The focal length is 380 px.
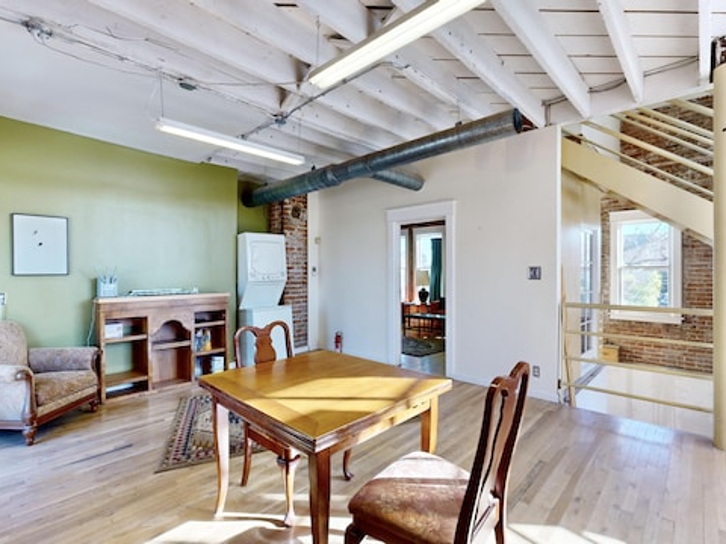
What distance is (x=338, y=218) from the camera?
5.84 m

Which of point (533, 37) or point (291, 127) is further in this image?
point (291, 127)

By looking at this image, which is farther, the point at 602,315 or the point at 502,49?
the point at 602,315

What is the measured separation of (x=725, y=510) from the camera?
195 centimetres

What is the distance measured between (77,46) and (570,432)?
4.45m

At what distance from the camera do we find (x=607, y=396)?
476 cm

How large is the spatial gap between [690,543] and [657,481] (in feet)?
1.90

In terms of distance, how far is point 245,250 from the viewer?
5.18 metres

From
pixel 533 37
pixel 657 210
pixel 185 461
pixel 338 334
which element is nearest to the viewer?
pixel 533 37

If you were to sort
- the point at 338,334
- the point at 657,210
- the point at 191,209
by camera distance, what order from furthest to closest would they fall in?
1. the point at 338,334
2. the point at 191,209
3. the point at 657,210

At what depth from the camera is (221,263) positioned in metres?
5.21

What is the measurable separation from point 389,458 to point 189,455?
4.65 ft

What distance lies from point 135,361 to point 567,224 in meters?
5.18

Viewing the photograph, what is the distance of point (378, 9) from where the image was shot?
2.25 m

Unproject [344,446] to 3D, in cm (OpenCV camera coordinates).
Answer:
(-7, 67, 145)

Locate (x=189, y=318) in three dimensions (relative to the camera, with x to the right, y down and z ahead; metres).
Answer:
(-1.93, 0.52, 4.36)

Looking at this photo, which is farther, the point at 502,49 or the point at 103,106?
the point at 103,106

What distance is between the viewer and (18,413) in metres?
2.96

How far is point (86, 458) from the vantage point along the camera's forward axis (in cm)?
275

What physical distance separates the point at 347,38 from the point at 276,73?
27.3 inches

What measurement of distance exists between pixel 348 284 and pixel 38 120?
12.6ft

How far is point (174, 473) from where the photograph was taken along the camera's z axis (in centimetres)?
252

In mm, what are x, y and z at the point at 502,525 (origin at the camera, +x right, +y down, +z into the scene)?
(568, 1021, 1499)
